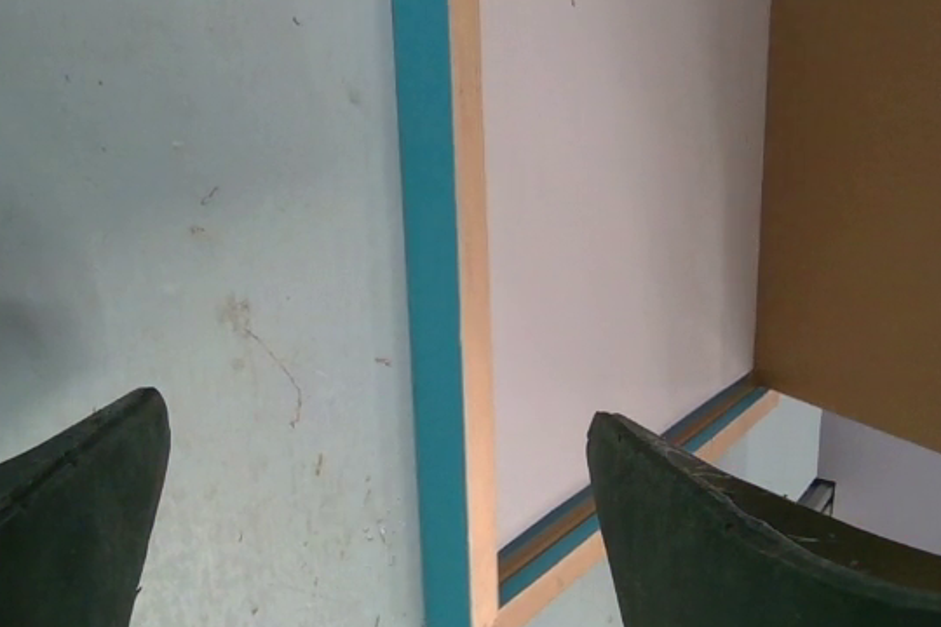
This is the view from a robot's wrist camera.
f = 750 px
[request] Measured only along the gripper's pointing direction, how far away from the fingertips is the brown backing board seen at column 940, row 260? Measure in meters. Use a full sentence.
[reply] Along the tool axis, the brown backing board sits beyond the tool tip by 0.179 metres.
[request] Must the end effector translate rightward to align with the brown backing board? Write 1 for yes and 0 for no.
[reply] 1
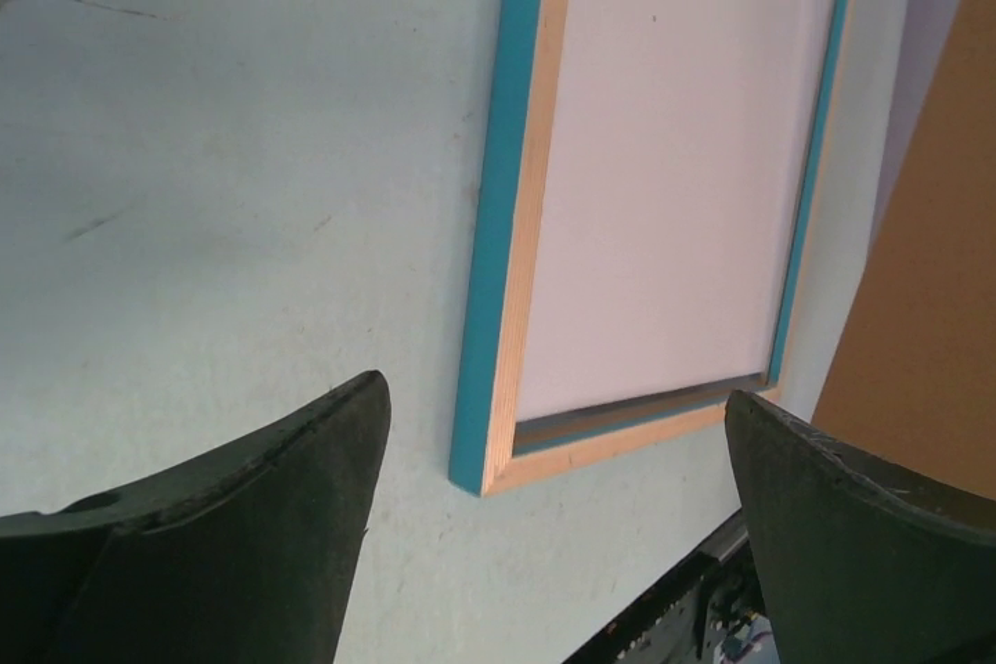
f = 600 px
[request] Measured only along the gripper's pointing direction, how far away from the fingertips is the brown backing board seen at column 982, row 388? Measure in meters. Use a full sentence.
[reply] Along the tool axis, the brown backing board sits beyond the tool tip by 0.129 metres.
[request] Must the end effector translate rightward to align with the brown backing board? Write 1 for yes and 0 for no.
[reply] 1
